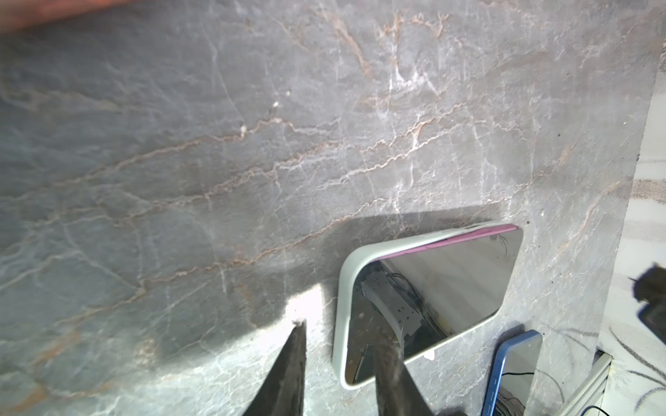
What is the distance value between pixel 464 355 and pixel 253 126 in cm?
22.3

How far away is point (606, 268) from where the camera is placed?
1.144 feet

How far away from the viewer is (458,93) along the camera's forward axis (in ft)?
0.456

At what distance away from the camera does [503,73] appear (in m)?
0.156

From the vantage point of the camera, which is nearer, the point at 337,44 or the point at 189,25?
the point at 189,25

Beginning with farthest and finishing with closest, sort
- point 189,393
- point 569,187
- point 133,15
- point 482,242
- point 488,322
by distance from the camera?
1. point 569,187
2. point 488,322
3. point 482,242
4. point 189,393
5. point 133,15

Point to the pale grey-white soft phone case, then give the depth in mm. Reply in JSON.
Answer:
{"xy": [342, 306], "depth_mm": 118}

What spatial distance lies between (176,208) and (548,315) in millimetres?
368

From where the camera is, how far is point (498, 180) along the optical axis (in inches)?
6.86

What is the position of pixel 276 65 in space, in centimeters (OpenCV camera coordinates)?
(-2.5, -5.0, 8.9)

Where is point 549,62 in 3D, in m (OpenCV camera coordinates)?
(0.163, -0.104, 0.182)

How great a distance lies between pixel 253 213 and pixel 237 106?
1.50 inches

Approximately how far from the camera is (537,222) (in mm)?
216

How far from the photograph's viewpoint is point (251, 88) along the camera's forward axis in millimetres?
87

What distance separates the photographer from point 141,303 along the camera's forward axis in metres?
0.081

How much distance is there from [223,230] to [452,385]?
21.2 cm

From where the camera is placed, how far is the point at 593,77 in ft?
0.734

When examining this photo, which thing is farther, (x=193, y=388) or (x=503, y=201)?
(x=503, y=201)
